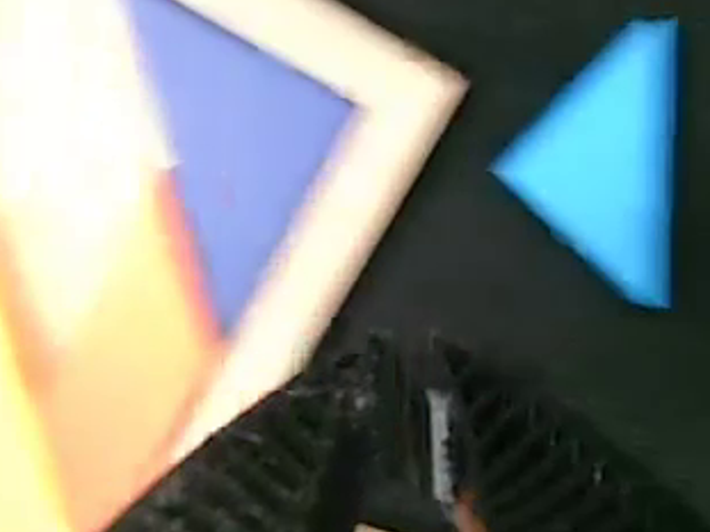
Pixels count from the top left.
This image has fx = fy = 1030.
Query: What distance is the blue triangle at pixel (601, 163) from the camera at? A rough figure will do. If something is missing from the image, reply "null".
Result: I'd estimate 168mm.
Query: What distance is the surface at (670, 92) from the camera at? A rough figure will do.
Result: It's 172mm away.
Query: If I'm looking through this camera, how far away is the surface at (35, 268)? A rough figure will do.
Result: Approximately 187mm.
